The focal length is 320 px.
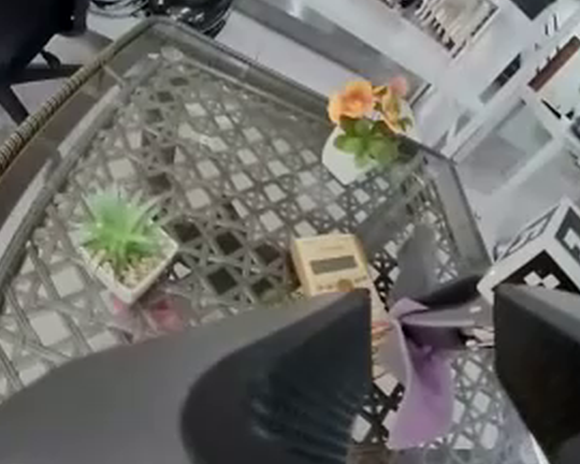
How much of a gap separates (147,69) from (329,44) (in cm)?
147.2

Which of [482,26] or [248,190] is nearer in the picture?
[248,190]

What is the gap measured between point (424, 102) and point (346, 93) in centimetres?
166.9

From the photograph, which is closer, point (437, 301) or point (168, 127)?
point (437, 301)

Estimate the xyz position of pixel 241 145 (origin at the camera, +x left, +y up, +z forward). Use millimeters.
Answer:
(65, 108, 426)

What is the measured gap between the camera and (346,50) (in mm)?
1606

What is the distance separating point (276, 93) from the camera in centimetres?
50.8

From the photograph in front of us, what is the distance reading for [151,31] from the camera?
1.447 ft

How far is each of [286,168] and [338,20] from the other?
83.5cm

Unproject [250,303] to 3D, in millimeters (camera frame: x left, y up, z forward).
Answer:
(38, -68, 332)

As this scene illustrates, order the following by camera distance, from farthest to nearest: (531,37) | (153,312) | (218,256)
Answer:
(531,37) > (218,256) > (153,312)

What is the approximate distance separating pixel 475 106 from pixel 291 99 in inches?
42.48

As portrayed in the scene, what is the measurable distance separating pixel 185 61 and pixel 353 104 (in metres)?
0.271

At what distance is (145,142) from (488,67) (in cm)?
167.1

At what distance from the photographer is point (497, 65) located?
1286mm

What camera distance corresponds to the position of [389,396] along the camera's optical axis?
1.053 feet

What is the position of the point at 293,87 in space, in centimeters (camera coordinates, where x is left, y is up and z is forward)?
(0.6, 23.8, 52.4)

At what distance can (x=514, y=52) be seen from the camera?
1.225m

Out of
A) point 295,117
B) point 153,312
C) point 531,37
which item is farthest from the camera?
point 531,37

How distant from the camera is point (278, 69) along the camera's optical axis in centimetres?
137.2

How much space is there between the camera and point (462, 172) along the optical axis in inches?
77.71

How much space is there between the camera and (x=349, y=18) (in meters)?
0.974

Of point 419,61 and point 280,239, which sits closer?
point 280,239
